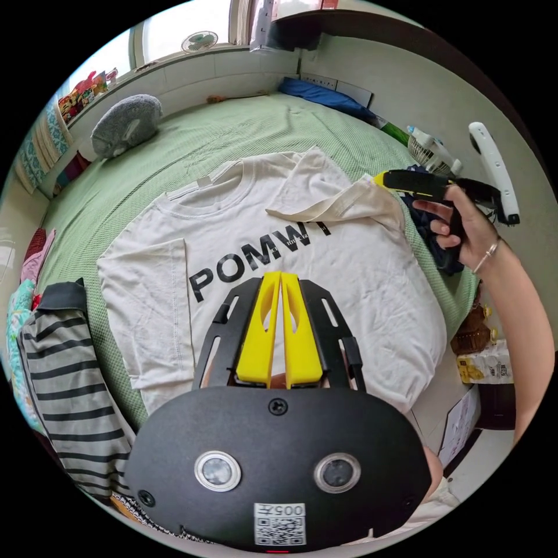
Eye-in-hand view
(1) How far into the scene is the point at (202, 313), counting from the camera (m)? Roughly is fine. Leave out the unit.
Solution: 0.26
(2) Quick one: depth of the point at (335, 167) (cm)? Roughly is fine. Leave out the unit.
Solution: 35
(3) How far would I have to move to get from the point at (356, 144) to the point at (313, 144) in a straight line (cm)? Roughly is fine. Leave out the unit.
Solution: 22
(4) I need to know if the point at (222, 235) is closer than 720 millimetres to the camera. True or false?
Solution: true
